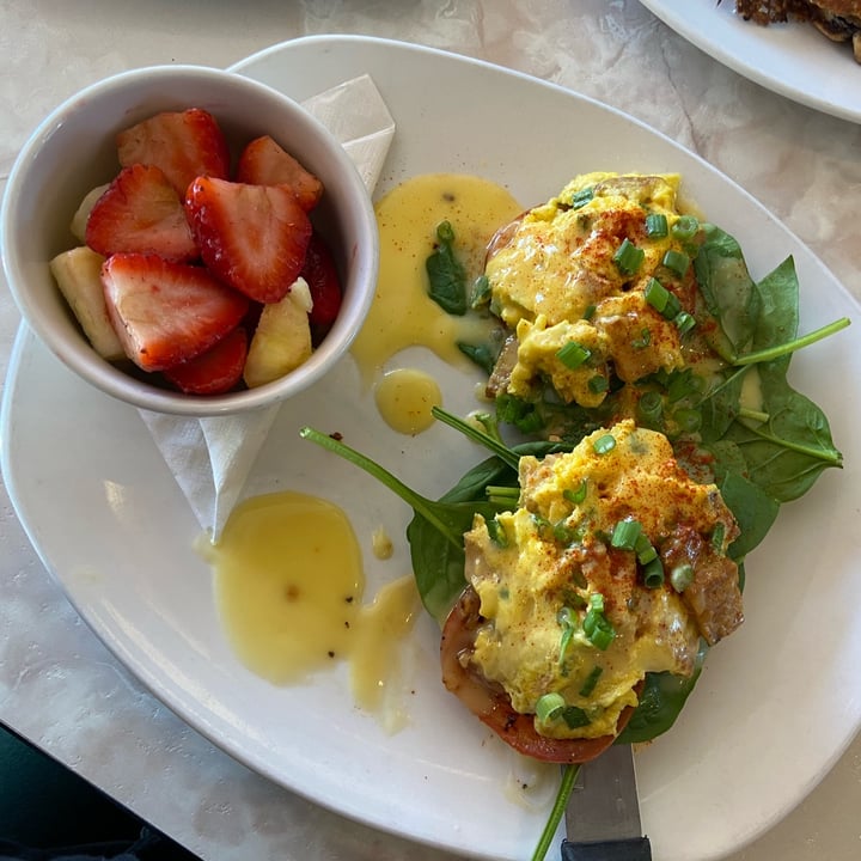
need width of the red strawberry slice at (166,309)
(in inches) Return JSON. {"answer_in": 1.3}
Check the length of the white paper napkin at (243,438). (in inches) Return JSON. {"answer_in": 5.8}
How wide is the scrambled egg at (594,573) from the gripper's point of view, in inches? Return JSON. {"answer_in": 3.3}
